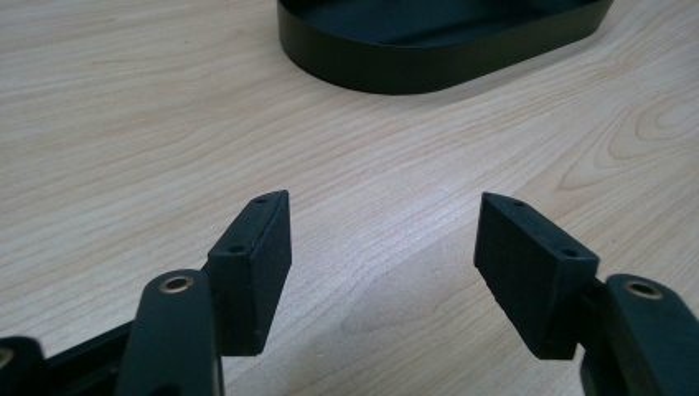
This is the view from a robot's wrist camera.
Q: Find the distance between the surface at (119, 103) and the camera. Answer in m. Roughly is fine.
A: 0.20 m
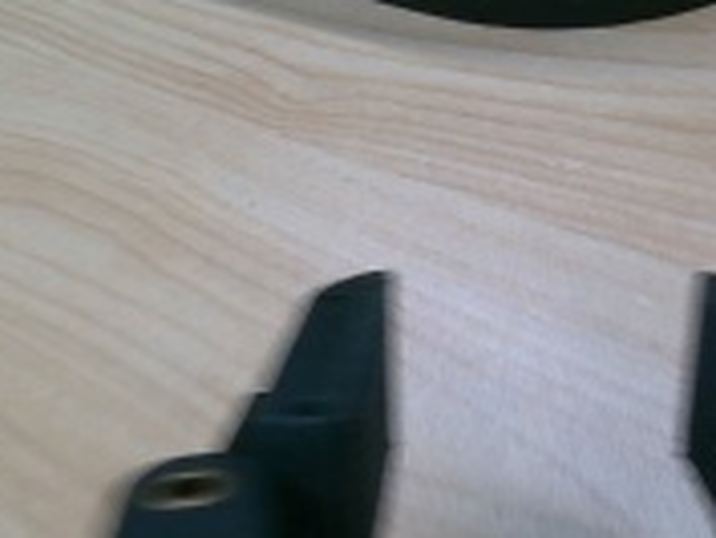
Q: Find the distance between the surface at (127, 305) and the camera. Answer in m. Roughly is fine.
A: 0.17 m
